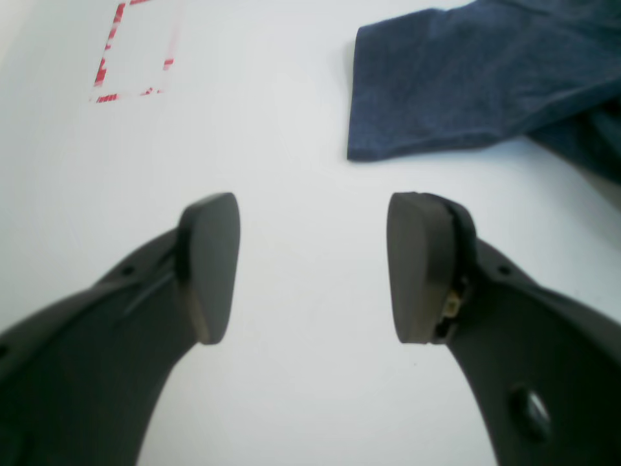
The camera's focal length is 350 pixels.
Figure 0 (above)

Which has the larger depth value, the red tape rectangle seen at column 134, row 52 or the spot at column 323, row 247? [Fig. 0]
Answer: Comparing the spot at column 323, row 247 and the red tape rectangle seen at column 134, row 52, the more distant object is the red tape rectangle seen at column 134, row 52.
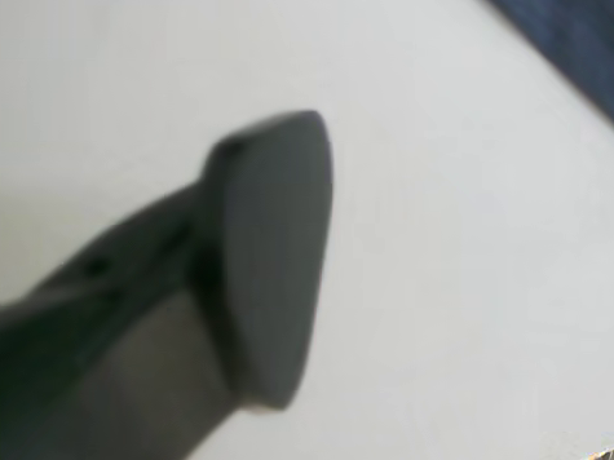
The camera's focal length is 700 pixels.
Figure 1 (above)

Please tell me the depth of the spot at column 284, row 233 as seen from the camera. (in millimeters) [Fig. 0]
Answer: The camera sees the spot at column 284, row 233 at a depth of 242 millimetres.
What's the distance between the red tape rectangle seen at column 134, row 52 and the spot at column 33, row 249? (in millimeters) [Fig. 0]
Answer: The real-world distance between the red tape rectangle seen at column 134, row 52 and the spot at column 33, row 249 is approximately 229 millimetres.
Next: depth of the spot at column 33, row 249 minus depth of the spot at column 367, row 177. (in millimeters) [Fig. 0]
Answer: Taking the spot at column 367, row 177 as the reference, the spot at column 33, row 249 is farther away by 46 millimetres.
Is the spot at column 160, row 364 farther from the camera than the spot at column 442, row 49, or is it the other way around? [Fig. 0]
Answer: Comparing the spot at column 442, row 49 and the spot at column 160, row 364, the more distant object is the spot at column 442, row 49.
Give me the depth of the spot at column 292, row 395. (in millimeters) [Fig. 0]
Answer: The estimated depth of the spot at column 292, row 395 from the camera is 197 millimetres.
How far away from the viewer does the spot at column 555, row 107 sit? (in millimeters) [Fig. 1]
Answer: The spot at column 555, row 107 is at a depth of 179 millimetres.
